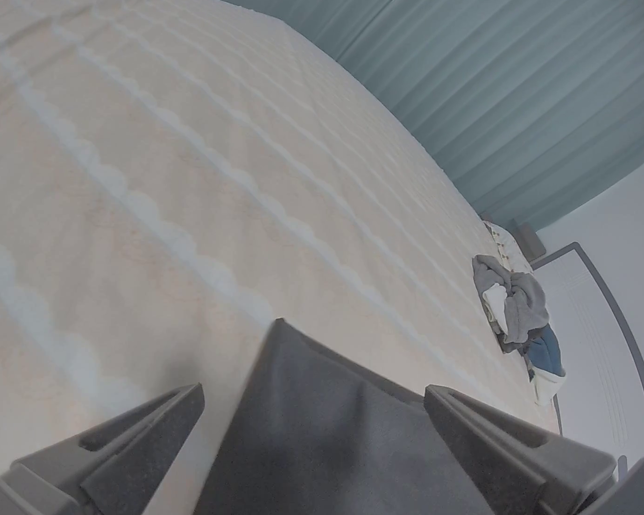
Input: Is point (x=141, y=237) more remote from the camera than point (x=199, y=204)?
Output: no
Input: How much distance separates the camera from point (x=374, y=94)? Report lengths in inches. Reply in plain English.
Output: Maybe 48.6 in.
Input: I want to know how far point (x=351, y=123) is from the camera. Report lengths in inches. Reply in plain English.
Output: The depth is 17.6 in.
Input: What's the depth to point (x=215, y=144)? Report lengths in inches. Reply in plain English.
Output: Approximately 7.0 in.
Input: How far is point (x=351, y=123) from point (x=215, y=144)? Report lengths in inches. Reply in plain English.
Output: About 13.8 in, straight-line.
Input: I want the one farther from the camera, point (x=210, y=152) or point (x=150, y=316). Reply in plain English.
Output: Point (x=210, y=152), I'd say.
Input: How far is point (x=374, y=94) away from point (x=150, y=316)? Report lengths in inches. Reply in plain English.
Output: That's roughly 60.7 in.
